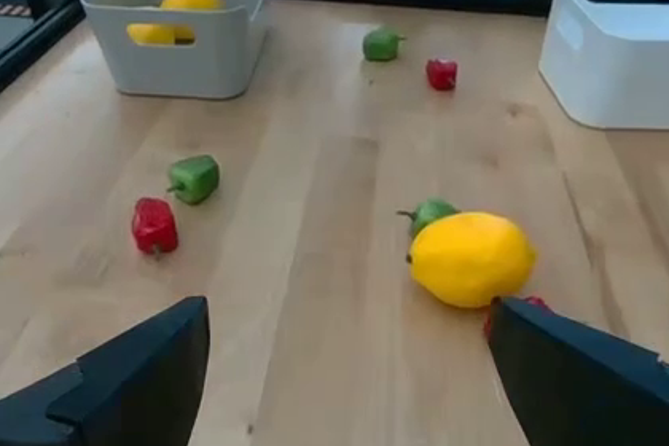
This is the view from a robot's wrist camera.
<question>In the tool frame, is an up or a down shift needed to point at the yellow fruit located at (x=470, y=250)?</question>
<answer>down</answer>
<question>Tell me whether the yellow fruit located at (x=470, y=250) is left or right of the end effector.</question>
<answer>right</answer>
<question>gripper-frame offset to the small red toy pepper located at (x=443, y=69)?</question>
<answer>right: 11.6 centimeters / up: 4.2 centimeters / forward: 40.1 centimeters</answer>
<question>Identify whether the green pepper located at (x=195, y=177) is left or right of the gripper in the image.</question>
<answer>left</answer>
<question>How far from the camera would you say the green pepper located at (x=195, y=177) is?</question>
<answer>35.4 centimeters</answer>
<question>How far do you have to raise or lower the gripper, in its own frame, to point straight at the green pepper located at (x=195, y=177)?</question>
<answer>down: 2.5 centimeters</answer>
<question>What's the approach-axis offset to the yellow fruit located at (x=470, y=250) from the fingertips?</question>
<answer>16.4 centimeters</answer>
